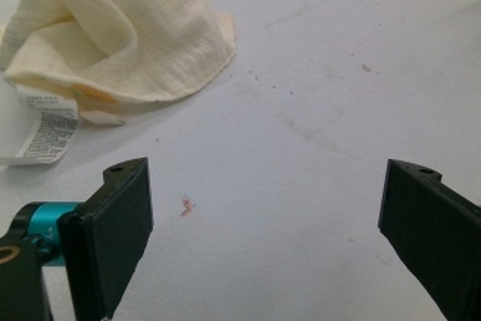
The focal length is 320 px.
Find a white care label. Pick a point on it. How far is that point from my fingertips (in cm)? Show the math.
Where the fingertips would meet: at (262, 183), depth ≈ 11.4 cm
White care label: at (52, 136), depth ≈ 20.3 cm
Ahead = object depth - fingertip depth = 20.3 - 11.4 = 8.9 cm
Right of the fingertips ≈ -12.7 cm
Down from the fingertips ≈ -2.4 cm
Straight-line distance = √(ahead² + right² + down²) = √(8.9² + (-12.7)² + (-2.4)²) = 15.7 cm
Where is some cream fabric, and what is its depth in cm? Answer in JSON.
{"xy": [112, 43], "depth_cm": 22.4}
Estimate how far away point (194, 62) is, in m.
0.23
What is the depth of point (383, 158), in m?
0.20
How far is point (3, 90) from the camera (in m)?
0.23
